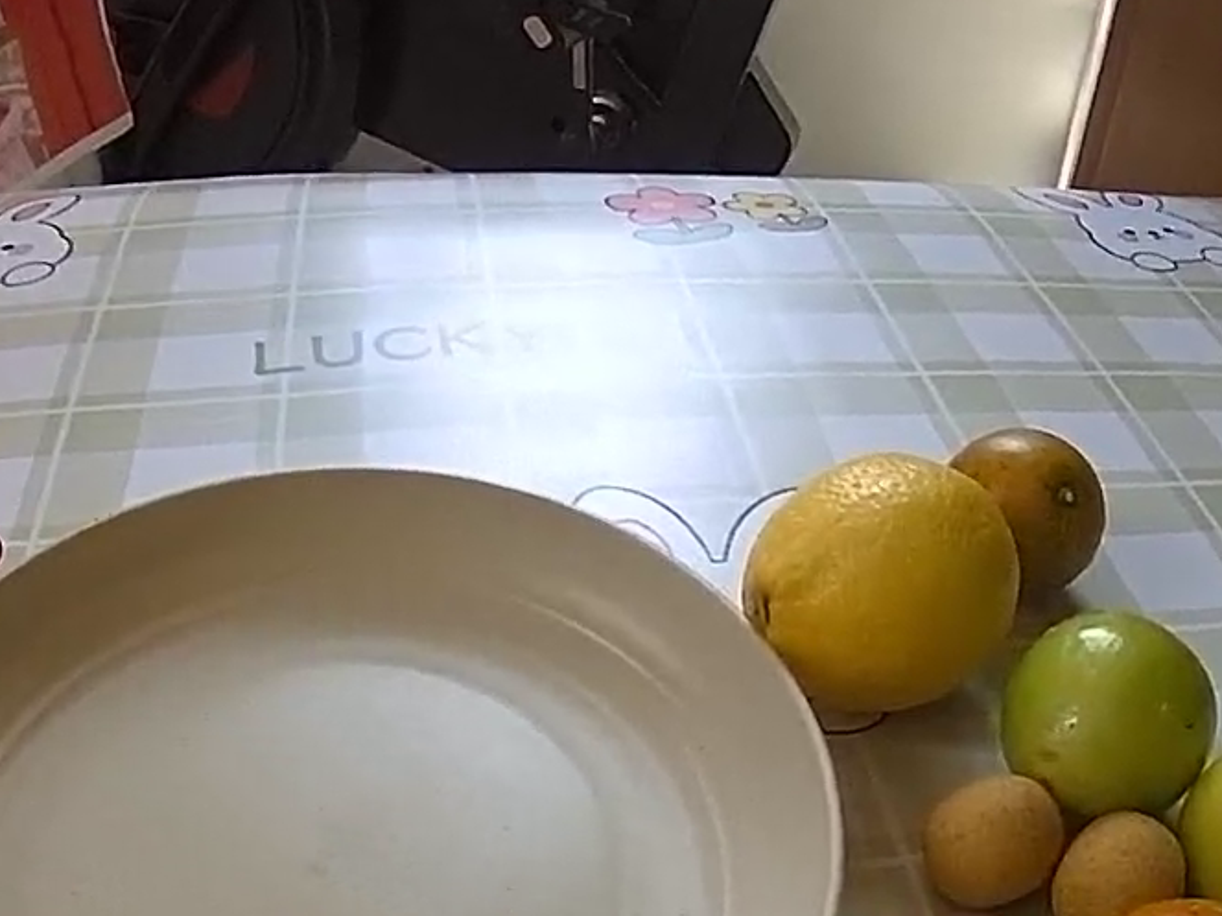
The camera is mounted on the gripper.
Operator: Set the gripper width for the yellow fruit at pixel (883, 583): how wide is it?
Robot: The width of the yellow fruit at pixel (883, 583) is 5.7 cm.
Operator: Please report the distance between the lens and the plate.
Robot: The distance from the camera to the plate is 27.0 cm.
